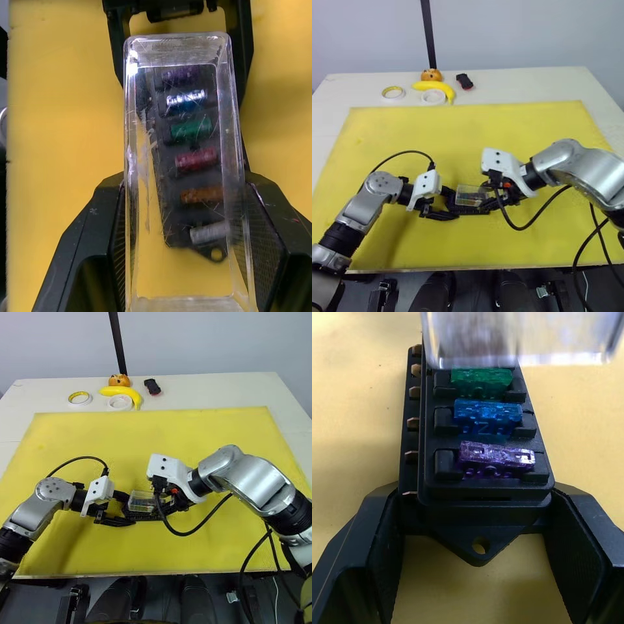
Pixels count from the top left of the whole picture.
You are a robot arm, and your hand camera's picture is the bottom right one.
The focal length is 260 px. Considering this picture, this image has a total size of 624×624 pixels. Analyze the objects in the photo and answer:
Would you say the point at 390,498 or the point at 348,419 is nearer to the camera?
the point at 390,498

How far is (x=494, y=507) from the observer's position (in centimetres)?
7.4

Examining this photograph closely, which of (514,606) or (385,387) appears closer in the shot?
(514,606)

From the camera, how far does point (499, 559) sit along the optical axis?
90mm

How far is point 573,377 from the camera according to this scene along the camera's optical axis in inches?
5.94

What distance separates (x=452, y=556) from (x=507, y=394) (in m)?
0.058

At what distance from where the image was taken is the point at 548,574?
89mm

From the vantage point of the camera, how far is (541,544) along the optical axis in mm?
94

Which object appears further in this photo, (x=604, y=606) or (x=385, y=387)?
(x=385, y=387)

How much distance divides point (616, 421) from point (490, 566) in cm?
9.9

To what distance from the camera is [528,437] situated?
0.081 meters

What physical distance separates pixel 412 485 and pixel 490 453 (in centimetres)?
2.7

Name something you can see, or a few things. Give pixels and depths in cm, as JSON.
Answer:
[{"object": "fuse box", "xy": [483, 487], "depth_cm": 7.1}]

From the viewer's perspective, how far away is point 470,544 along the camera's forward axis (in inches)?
3.00

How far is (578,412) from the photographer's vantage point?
0.441ft

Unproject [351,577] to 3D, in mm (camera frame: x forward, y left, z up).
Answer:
(55, 26, -24)

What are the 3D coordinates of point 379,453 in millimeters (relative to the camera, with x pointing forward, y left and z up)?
(106, 38, 6)

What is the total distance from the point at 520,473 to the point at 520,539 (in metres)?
0.032
